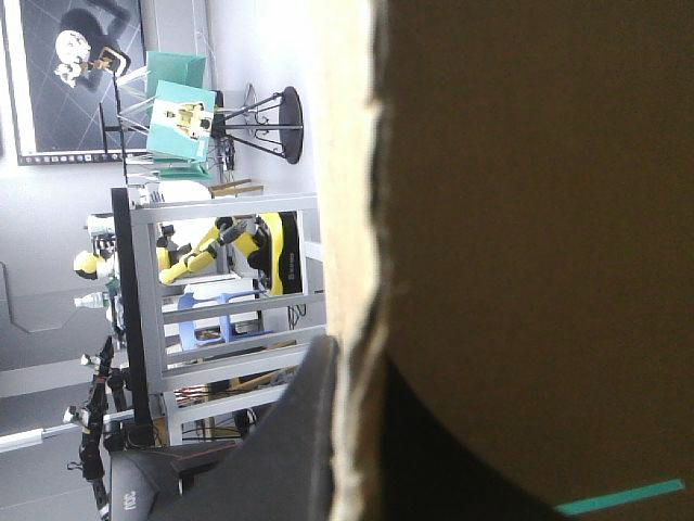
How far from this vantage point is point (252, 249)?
3326 mm

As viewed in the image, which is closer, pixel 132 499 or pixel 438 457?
pixel 438 457

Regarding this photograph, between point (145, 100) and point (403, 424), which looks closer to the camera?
point (403, 424)

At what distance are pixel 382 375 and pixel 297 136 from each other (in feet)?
10.33

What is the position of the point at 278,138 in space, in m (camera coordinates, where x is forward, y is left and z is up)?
(3.401, 0.408, 0.606)

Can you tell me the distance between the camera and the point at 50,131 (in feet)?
14.38

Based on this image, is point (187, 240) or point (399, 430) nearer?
point (399, 430)

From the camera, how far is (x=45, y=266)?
432.5 centimetres

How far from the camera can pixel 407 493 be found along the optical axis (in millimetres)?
63

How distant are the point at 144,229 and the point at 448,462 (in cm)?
177.7

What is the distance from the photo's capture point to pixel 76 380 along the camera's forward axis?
4367 mm

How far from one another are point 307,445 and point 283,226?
322.9 cm

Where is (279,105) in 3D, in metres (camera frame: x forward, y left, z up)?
(3.327, 0.392, 0.794)

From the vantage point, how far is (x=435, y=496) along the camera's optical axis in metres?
0.06

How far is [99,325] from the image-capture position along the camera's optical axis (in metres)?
4.43

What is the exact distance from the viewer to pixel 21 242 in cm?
427.9

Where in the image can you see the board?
(521,217)

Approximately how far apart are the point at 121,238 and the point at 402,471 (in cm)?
168.8
